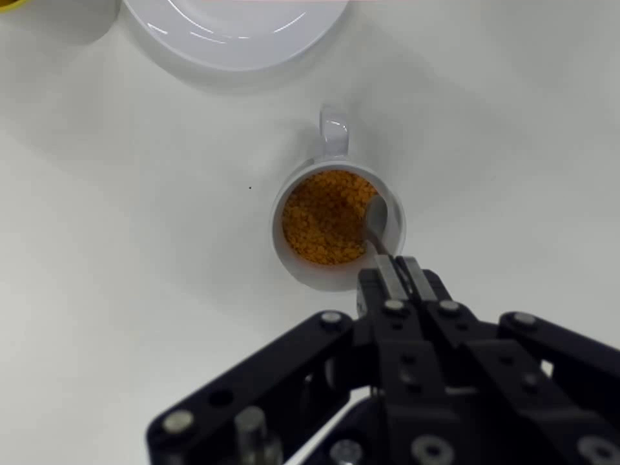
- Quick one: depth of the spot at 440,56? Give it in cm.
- 35.5 cm.
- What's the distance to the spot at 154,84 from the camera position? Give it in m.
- 0.357 m.
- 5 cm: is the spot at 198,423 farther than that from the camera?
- Yes.
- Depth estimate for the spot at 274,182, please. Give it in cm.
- 37.7 cm.
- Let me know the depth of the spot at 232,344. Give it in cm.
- 41.0 cm.
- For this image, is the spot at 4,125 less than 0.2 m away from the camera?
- No.
